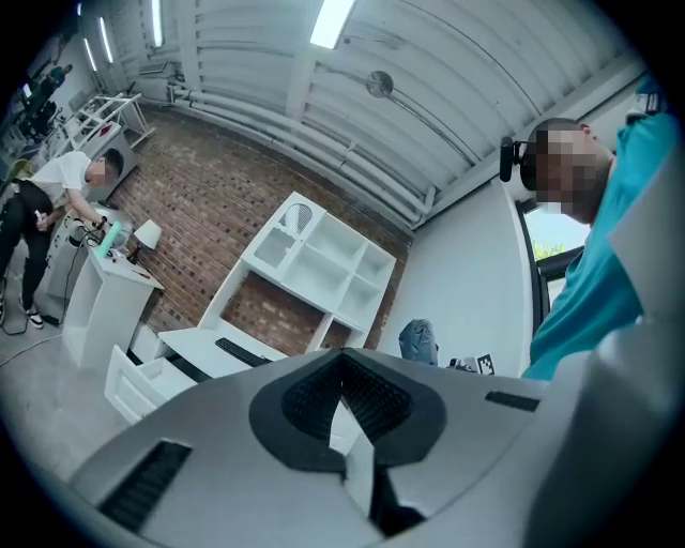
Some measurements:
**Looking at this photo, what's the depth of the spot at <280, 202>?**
144.9 cm

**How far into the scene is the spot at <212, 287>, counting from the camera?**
108.0 cm

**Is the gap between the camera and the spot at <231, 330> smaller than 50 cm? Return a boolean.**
False

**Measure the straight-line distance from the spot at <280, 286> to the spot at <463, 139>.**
204.2 cm

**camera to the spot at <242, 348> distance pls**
86.4 cm

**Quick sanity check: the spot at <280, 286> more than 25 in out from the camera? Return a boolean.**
True

